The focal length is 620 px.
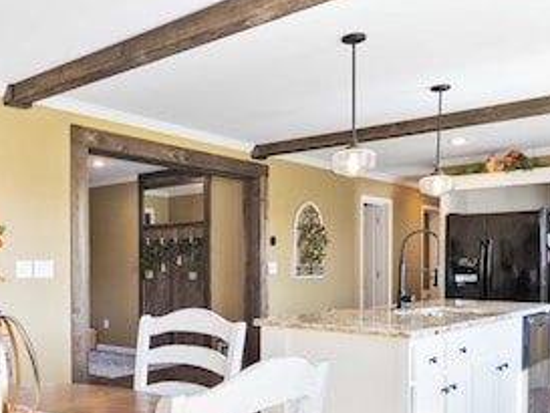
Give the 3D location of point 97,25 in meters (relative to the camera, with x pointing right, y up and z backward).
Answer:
(-0.88, 0.88, -3.09)

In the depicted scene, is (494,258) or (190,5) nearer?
(190,5)

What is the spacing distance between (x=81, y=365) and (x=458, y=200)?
5.09 metres

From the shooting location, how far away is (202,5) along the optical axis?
2950 millimetres

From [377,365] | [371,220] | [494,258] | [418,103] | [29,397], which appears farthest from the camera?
[371,220]

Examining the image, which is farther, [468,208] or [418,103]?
[468,208]

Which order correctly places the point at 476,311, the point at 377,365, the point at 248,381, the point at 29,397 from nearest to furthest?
the point at 248,381 → the point at 29,397 → the point at 377,365 → the point at 476,311

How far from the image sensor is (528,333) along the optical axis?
4.29m

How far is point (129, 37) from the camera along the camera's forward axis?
326 centimetres

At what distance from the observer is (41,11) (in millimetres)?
2875

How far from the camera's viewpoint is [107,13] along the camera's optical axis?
9.73ft

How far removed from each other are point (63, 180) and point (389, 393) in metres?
2.65

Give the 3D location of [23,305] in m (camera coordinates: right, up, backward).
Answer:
(-1.67, -0.64, -3.86)

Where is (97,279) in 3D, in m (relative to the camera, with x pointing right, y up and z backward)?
(-2.48, -1.00, -8.39)

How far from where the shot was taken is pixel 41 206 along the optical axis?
4061 millimetres

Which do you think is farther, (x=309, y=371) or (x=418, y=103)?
(x=418, y=103)

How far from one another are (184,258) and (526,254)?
3576mm

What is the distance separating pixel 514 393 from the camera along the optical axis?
158 inches

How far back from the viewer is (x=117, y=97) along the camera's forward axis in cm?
442

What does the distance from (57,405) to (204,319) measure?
0.66 m

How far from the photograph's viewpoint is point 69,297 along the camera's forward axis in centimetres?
418

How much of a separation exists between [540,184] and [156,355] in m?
6.32

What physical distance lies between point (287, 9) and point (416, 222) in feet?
23.5
